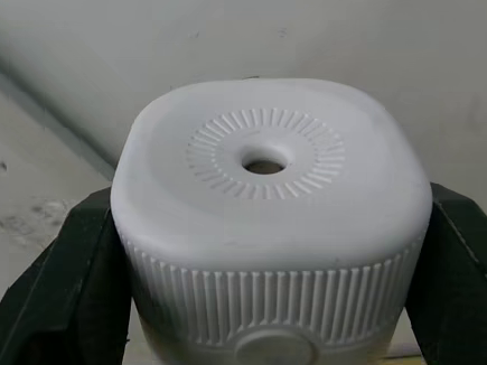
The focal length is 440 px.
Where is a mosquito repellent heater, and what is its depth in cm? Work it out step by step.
Position in the image: (272, 198)
Endpoints: (121, 236), (422, 236)
Size in pixels = 422 − 121 = 301 px
True size ≈ 4.8 cm
Depth = focal length × true size / size in pixels = 440 × 4.8 / 301 = 7.0 cm
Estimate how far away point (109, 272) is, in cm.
7.2
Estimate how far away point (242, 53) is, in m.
0.187
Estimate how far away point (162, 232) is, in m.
0.066
